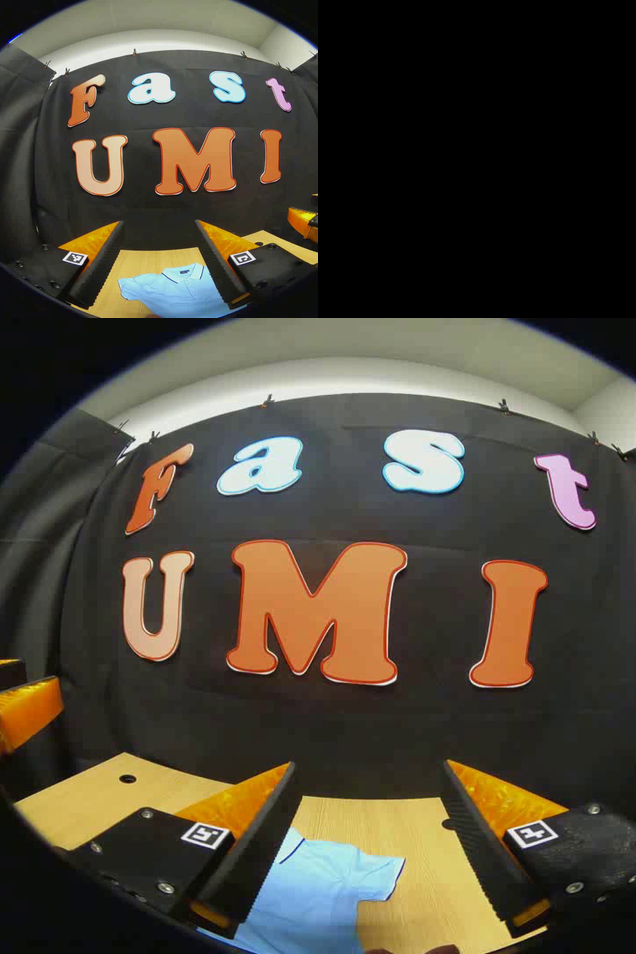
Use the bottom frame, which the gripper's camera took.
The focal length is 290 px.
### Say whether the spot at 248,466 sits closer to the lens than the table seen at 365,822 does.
nope

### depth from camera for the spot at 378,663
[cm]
Somewhere near 53.3 centimeters.

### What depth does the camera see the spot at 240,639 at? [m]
It's about 0.569 meters away.

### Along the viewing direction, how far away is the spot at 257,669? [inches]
Its depth is about 22.5 inches.

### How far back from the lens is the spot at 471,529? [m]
About 0.493 meters from the camera.

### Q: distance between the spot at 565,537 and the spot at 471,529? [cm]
My estimate is 27.7 centimeters.

